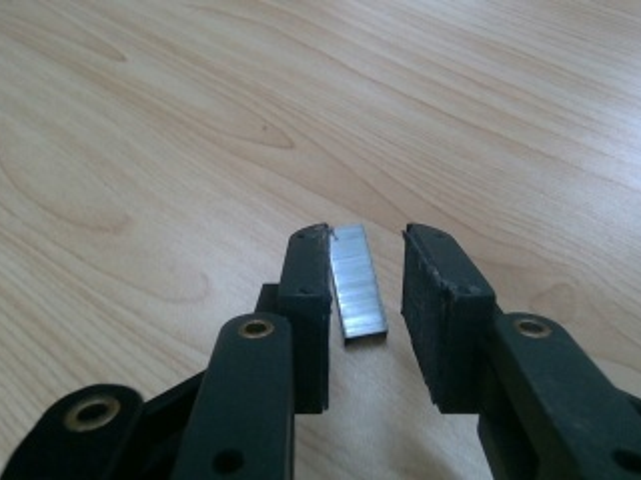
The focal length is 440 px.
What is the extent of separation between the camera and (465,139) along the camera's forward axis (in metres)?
0.17

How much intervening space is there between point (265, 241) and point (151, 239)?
0.130 feet

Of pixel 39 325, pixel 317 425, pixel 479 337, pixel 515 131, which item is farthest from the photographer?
pixel 515 131

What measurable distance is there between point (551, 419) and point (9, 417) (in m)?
0.14

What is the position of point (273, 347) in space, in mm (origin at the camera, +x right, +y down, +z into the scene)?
(-7, 16, 66)

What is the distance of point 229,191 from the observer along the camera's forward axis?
0.16 meters

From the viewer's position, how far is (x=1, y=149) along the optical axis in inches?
6.99

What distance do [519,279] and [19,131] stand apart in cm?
20.1

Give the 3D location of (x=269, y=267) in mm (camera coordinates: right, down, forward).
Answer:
(-16, 9, 142)

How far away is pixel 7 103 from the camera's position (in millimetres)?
192

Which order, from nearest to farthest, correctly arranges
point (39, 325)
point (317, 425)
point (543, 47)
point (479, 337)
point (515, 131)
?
1. point (479, 337)
2. point (317, 425)
3. point (39, 325)
4. point (515, 131)
5. point (543, 47)

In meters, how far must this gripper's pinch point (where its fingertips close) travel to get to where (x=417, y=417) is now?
0.04

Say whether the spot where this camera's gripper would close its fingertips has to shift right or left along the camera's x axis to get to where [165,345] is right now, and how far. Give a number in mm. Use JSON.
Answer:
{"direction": "left", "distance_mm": 58}

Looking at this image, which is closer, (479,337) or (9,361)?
(479,337)

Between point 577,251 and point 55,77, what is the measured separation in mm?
226

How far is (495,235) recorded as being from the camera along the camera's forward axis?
0.14m

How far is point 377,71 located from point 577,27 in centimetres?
9.7

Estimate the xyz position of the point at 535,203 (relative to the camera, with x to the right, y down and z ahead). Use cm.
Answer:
(7.4, -1.3, 14.8)

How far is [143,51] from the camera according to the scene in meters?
0.20

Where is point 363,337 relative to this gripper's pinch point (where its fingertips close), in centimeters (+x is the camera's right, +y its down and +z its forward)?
(0.0, 2.2, 1.3)

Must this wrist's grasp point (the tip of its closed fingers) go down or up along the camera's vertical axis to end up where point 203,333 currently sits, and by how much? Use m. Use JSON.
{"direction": "down", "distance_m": 0.022}

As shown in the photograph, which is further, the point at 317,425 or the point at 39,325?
the point at 39,325

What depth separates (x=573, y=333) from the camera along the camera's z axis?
0.12 m

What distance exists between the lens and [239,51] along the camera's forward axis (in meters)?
0.20

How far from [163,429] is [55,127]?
0.17m

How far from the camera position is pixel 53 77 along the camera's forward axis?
19.9 cm
